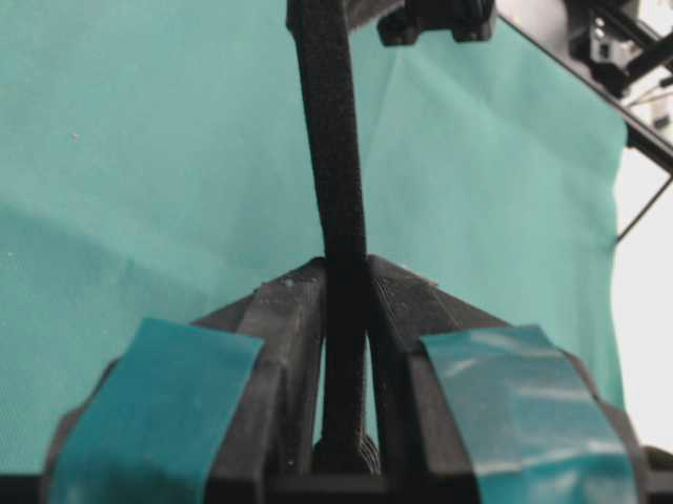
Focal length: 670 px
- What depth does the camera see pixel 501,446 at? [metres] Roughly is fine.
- Close to 0.07m.
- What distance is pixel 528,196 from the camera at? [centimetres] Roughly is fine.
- Estimated at 51cm.
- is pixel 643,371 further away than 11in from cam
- Yes
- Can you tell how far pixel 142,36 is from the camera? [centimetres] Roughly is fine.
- 38cm.
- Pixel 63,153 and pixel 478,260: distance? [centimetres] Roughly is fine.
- approx 27cm
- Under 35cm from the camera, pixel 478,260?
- No
